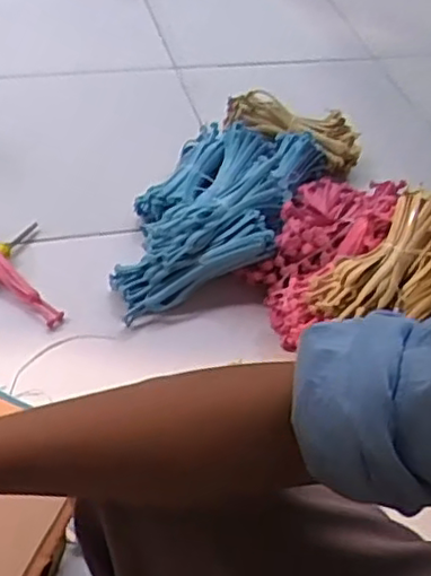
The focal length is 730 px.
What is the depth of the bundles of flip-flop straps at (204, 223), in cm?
100.6
